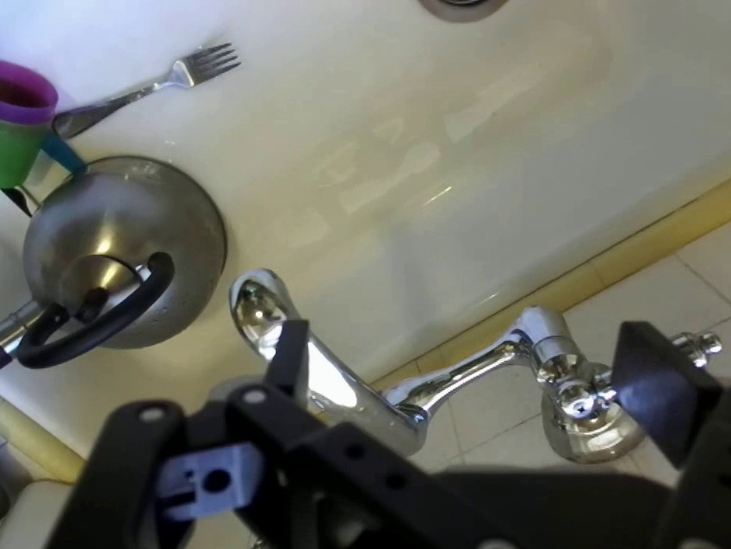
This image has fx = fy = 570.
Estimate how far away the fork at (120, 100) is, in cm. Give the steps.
True span ≈ 20.2 cm
Endpoints: (53, 129), (234, 52)
Span in the image = √((234 - 53)² + (129 - 52)²) = 197 px
Distance from the camera = focal length · true span / span in the image = 570 · 20.2 / 197 = 58.4 cm
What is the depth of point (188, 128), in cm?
58.8
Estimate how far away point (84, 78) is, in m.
0.56
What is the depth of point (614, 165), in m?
0.53
